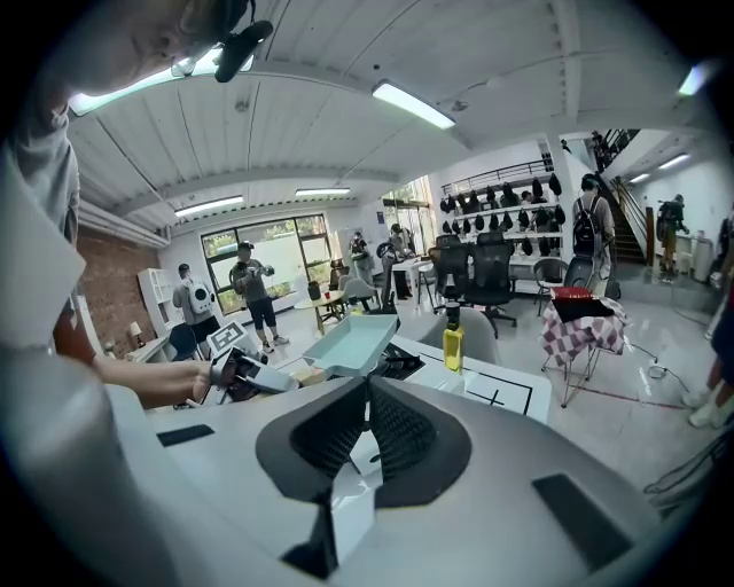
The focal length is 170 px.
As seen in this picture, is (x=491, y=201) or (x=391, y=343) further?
(x=491, y=201)

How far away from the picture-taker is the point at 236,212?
11.511 feet

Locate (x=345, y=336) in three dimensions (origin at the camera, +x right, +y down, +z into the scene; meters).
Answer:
(-0.055, 0.112, 0.454)

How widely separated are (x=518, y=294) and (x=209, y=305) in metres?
4.99

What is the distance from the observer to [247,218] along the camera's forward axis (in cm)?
381.0

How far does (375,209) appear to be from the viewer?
5603 mm

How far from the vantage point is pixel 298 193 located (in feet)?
9.76

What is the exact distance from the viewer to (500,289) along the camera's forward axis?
180.4cm

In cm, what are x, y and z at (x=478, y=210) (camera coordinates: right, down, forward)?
(190.0, -142.4, 246.0)

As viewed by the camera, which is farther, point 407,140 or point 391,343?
point 407,140

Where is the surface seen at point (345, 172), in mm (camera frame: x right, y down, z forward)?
(-424, -2534, 3150)

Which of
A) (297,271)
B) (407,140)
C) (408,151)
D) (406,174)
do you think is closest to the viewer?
(407,140)

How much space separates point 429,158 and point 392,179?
1.04 m

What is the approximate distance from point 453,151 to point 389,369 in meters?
4.25

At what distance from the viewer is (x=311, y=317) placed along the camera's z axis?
3.65 m

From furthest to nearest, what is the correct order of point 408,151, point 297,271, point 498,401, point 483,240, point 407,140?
point 297,271 > point 408,151 > point 407,140 > point 483,240 > point 498,401

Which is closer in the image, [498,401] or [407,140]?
[498,401]

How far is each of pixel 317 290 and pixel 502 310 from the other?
2.44 meters

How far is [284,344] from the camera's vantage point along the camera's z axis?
2618 millimetres

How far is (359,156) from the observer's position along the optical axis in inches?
108.02

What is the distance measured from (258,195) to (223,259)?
1.95m

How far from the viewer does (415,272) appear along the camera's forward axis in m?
2.86

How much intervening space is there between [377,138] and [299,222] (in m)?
3.34
